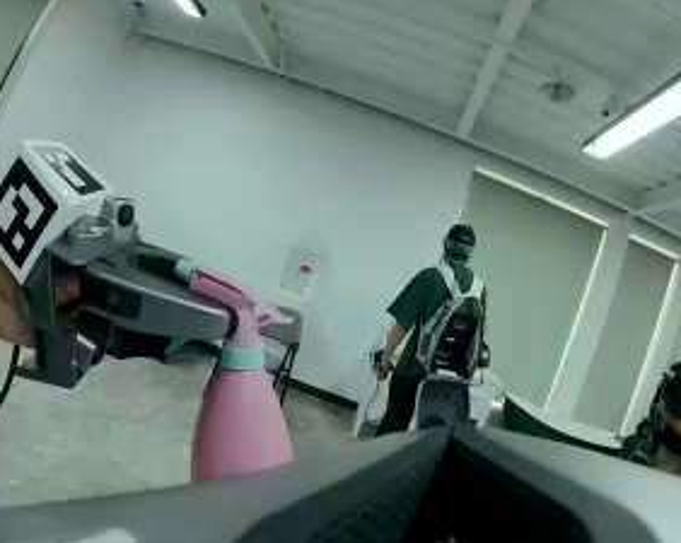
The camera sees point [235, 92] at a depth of 3.7m.
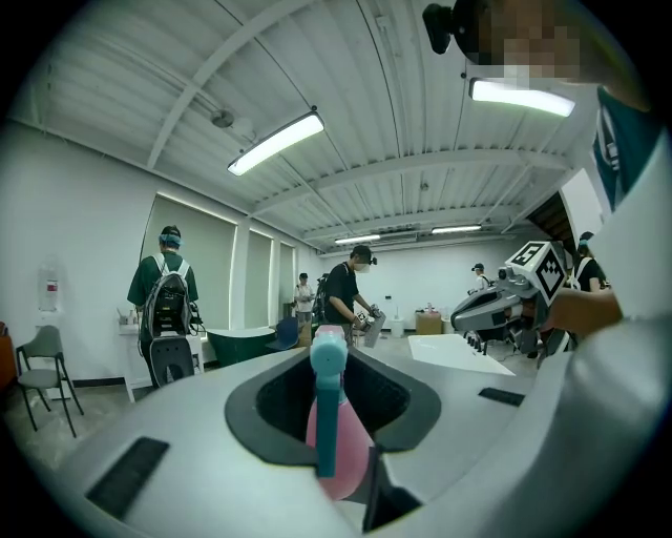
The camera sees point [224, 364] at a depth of 1.9m.
